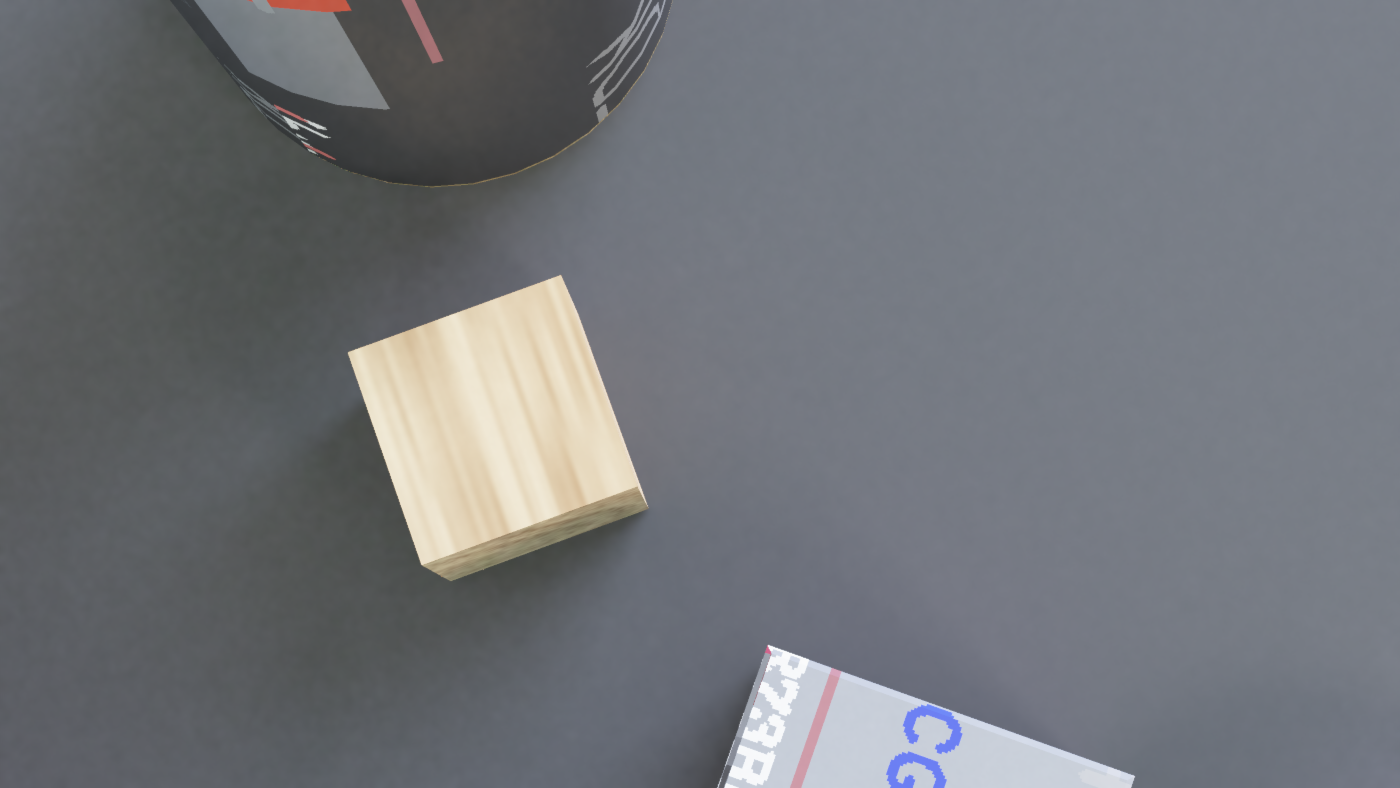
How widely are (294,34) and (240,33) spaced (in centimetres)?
1.1

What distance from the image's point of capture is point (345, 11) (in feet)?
0.866

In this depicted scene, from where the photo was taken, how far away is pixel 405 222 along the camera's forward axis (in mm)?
349

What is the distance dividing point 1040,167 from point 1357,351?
0.049 m

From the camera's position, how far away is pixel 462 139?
12.64 inches

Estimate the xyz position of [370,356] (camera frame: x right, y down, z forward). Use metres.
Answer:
(-0.041, -0.005, 0.317)

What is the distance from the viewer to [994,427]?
34.2 centimetres

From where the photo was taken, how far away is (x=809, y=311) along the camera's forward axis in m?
0.345

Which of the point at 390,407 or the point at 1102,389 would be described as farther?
the point at 1102,389

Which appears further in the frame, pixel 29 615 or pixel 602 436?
pixel 29 615

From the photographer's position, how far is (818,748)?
29.8cm

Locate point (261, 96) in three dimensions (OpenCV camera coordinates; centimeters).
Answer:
(-5.5, -3.8, 32.0)

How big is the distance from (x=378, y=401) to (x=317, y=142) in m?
0.039

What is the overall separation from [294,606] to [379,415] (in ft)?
0.128

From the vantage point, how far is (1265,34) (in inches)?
13.74

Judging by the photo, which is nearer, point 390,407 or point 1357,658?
point 390,407

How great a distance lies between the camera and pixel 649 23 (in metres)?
0.333

